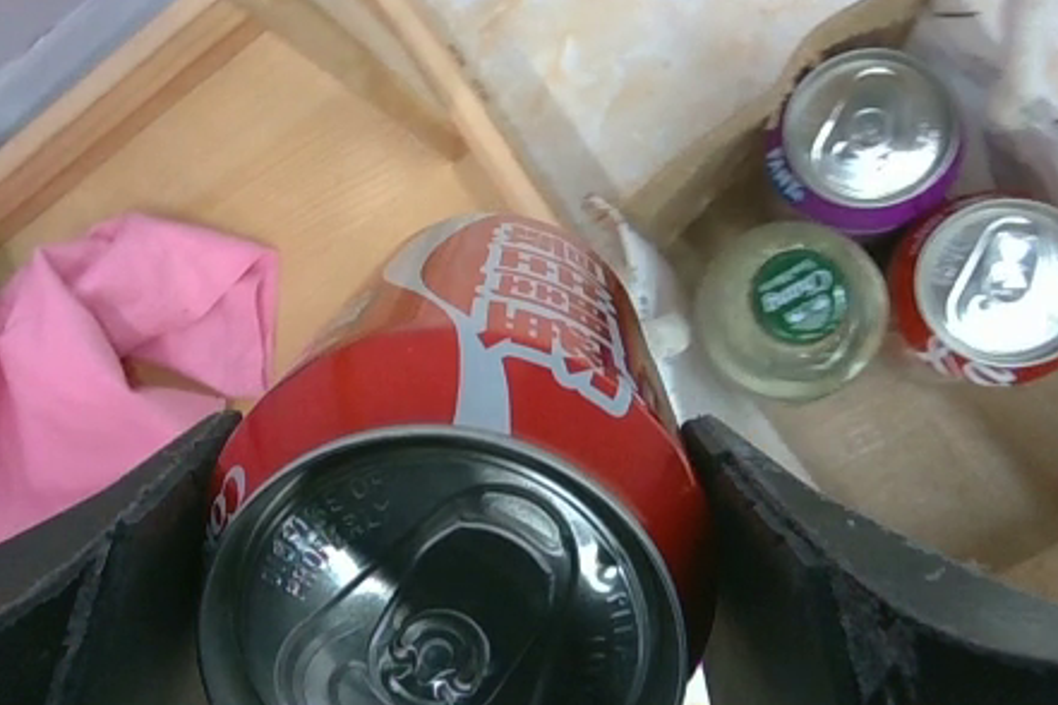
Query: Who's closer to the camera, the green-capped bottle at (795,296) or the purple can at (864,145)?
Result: the green-capped bottle
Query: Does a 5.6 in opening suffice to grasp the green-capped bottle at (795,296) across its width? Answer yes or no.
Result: yes
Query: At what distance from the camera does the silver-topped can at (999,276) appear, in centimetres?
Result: 29.5 cm
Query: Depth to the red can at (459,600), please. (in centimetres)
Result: 10.0 cm
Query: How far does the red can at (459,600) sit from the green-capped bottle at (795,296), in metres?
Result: 0.192 m
